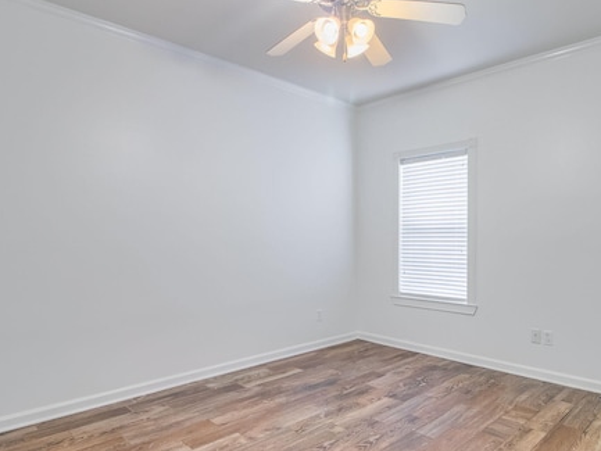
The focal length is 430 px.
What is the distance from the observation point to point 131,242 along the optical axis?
3243 mm

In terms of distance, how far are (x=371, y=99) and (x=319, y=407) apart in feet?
10.5

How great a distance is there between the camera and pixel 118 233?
3.19m

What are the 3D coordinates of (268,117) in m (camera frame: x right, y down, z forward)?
(-0.29, -1.00, 4.10)

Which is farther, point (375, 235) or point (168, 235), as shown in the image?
point (375, 235)

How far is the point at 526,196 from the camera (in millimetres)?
3510

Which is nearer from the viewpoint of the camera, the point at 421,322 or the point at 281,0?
the point at 281,0

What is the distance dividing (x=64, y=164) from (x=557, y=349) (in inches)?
153

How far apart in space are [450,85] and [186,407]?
3559 mm

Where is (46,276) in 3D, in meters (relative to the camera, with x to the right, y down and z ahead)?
(-1.63, 0.34, 2.87)

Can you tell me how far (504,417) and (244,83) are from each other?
334 centimetres

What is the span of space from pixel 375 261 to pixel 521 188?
1.71 meters

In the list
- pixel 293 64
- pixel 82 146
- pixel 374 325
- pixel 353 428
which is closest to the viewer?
pixel 353 428

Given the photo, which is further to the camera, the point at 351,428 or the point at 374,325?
the point at 374,325

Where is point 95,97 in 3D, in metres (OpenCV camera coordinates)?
(-1.41, -0.87, 3.12)

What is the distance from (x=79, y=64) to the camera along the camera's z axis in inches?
121

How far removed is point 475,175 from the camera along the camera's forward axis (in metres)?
3.85

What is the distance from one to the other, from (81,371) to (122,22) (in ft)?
7.95

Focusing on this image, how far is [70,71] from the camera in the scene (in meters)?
3.02

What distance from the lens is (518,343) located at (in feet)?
11.5

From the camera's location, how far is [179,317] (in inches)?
136

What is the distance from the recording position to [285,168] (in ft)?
13.8

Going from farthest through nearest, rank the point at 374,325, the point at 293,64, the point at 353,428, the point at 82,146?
the point at 374,325 > the point at 293,64 > the point at 82,146 > the point at 353,428
